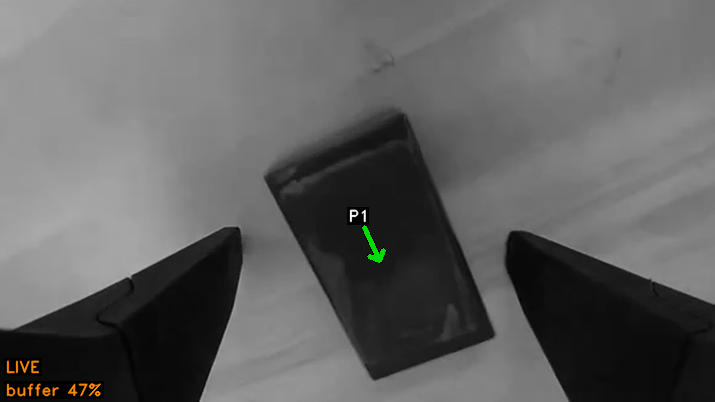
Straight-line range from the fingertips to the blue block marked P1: 0.019 meters.
